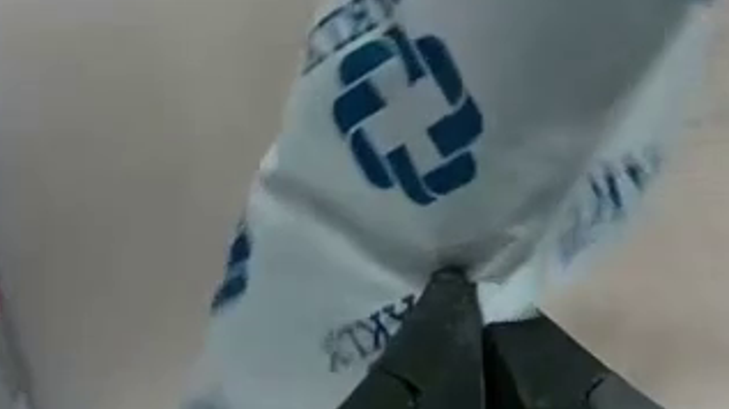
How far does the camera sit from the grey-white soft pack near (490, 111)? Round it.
Depth: 4 inches.
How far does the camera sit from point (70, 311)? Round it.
Depth: 10 inches.
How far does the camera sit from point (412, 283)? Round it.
Depth: 5 inches.
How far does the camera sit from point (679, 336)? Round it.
Depth: 10 inches.
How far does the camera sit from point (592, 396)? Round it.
Depth: 3 inches.
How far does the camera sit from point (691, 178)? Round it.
Depth: 9 inches.
